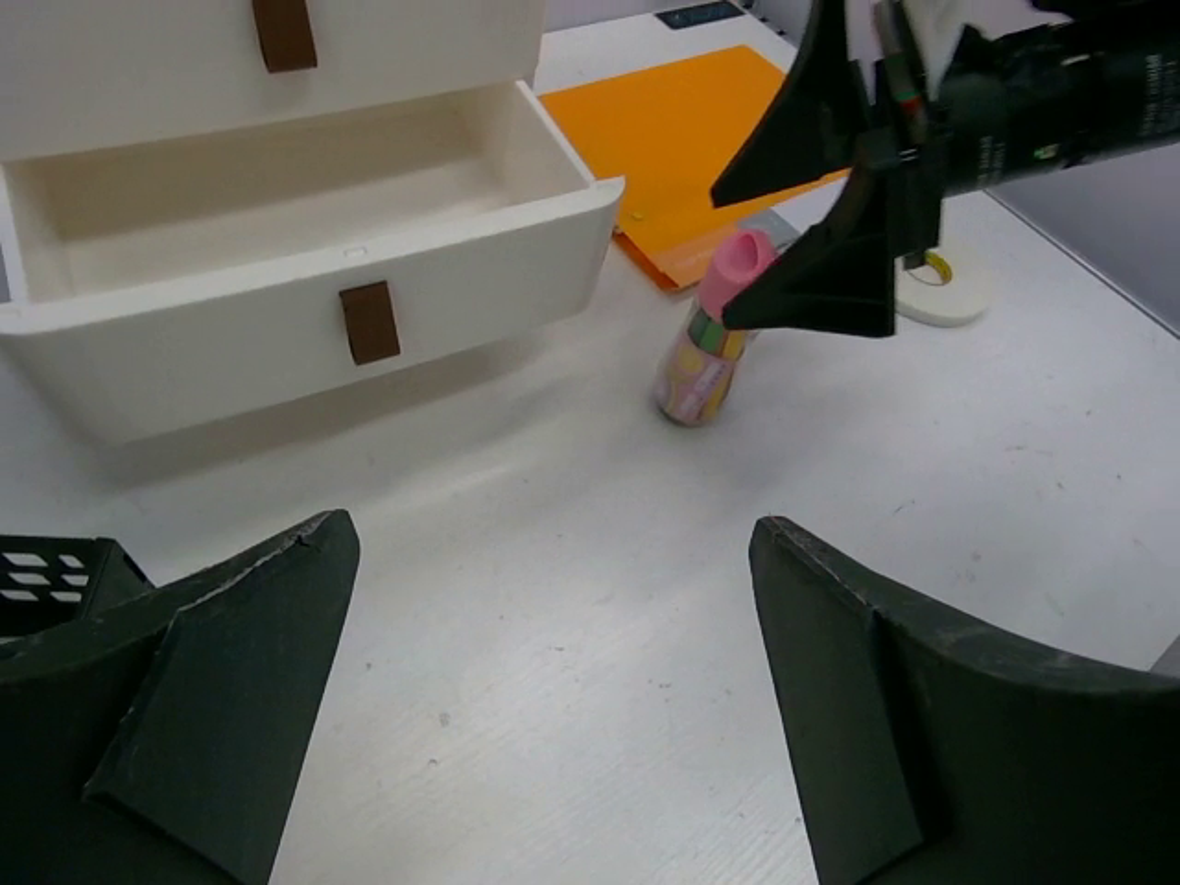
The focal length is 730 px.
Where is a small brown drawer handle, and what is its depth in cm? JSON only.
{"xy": [281, 37], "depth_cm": 29.2}
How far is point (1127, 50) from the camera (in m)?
0.263
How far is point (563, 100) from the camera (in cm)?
62.7
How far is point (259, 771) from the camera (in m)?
0.108
